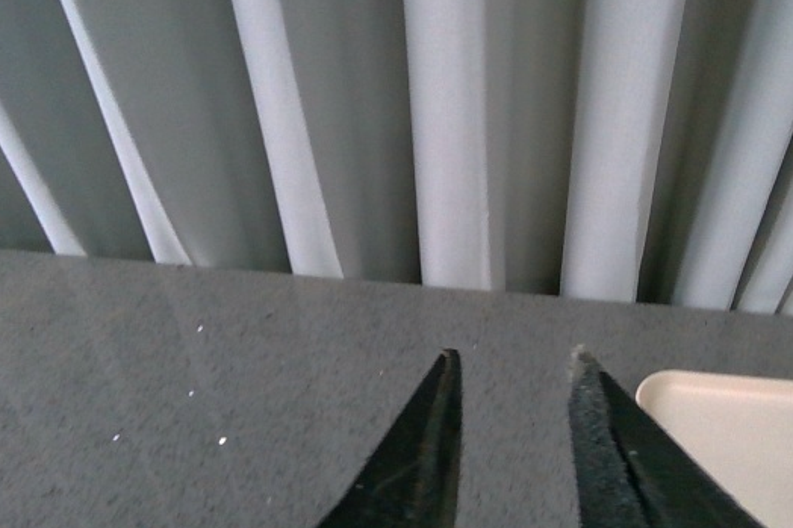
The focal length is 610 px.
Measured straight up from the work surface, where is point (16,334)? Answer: About 0.0 in.
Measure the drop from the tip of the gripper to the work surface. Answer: About 10.3 in.
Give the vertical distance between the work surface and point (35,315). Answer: About 0.0 in.
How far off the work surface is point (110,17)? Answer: About 9.8 in.
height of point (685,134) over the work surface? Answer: About 6.3 in.
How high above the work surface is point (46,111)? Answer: About 6.4 in.
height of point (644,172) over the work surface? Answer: About 5.5 in.
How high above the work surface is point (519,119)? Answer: About 6.7 in.
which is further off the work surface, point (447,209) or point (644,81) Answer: Point (644,81).
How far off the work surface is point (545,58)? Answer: About 8.6 in.
